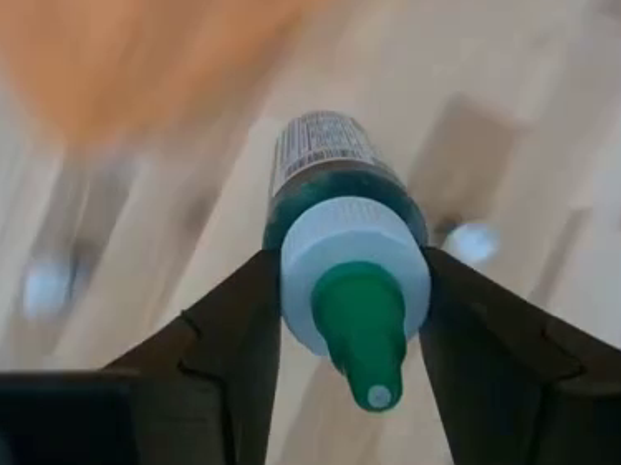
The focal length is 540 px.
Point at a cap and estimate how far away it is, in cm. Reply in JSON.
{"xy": [358, 300], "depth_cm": 8.6}
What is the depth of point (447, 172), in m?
0.294
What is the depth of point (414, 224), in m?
0.110
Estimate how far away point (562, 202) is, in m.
0.298
